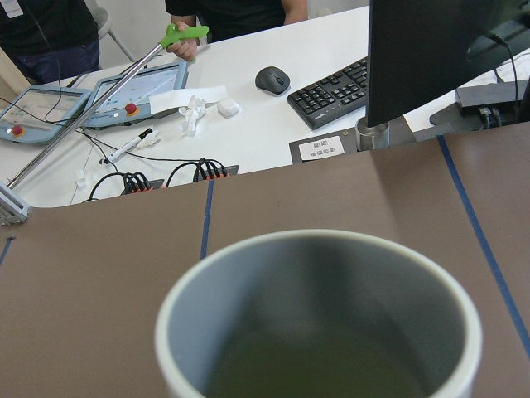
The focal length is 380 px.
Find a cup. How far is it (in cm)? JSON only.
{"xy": [304, 313], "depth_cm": 16.1}
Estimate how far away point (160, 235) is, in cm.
64.8
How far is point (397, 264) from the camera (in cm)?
13.5
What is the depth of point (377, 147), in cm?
66.6
